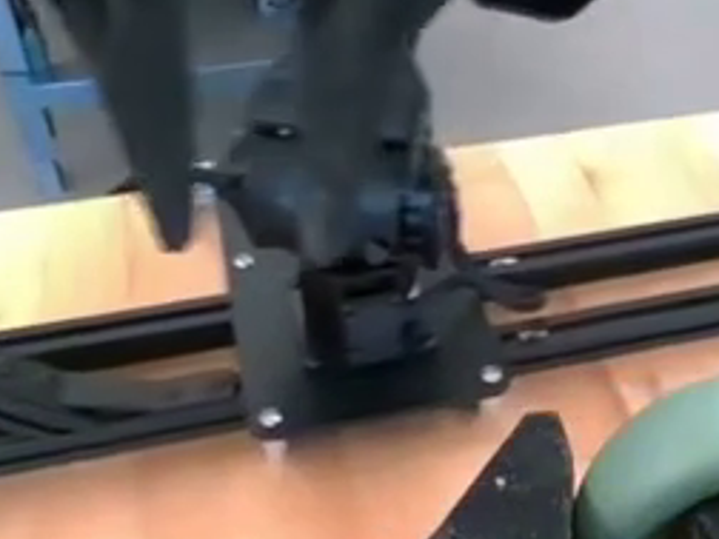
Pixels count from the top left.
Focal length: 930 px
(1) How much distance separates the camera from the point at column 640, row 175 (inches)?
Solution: 22.8
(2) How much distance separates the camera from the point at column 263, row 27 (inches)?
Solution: 74.1
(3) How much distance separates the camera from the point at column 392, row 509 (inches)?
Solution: 16.4
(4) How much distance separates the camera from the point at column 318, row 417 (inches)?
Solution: 16.8
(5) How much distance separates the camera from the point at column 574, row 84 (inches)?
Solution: 80.5
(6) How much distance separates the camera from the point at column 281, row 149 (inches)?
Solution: 14.4
